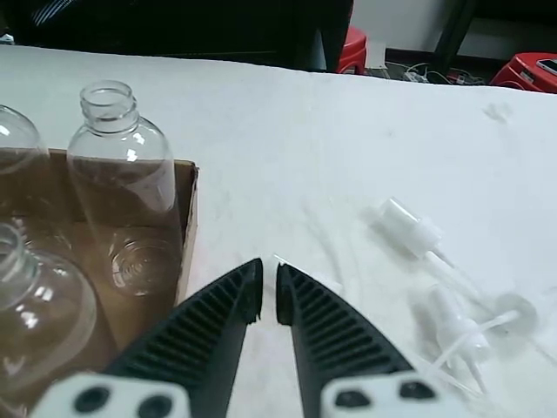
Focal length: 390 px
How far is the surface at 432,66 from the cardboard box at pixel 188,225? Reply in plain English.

The surface at 432,66 and the cardboard box at pixel 188,225 are 1.952 meters apart.

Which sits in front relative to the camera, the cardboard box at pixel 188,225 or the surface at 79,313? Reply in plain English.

In this photo, of the cardboard box at pixel 188,225 and the surface at 79,313, the one closer to the camera is the surface at 79,313.

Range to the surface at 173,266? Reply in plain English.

The distance between the lens and the surface at 173,266 is 0.213 meters.

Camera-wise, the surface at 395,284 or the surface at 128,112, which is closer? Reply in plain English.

Of the two, the surface at 395,284 and the surface at 128,112, the one nearest the camera is the surface at 128,112.

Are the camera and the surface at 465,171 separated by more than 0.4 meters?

No

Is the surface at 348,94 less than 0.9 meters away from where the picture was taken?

Yes

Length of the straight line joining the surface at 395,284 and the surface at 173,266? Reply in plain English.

As the crow flies, the surface at 395,284 to the surface at 173,266 is 0.130 meters.

